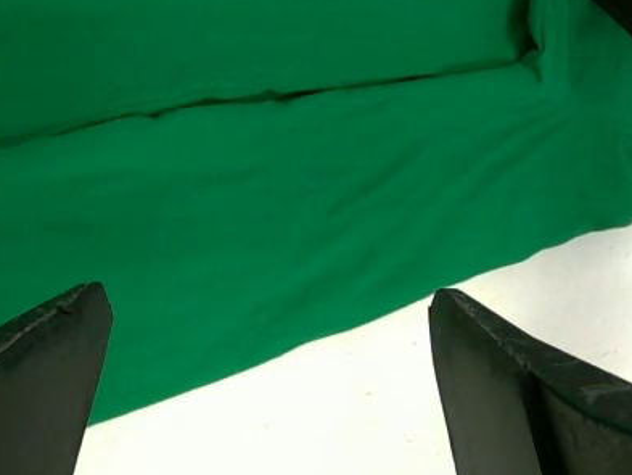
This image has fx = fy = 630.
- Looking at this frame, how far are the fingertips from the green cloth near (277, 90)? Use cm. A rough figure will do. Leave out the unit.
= 13
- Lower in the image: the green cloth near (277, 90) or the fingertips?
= the fingertips
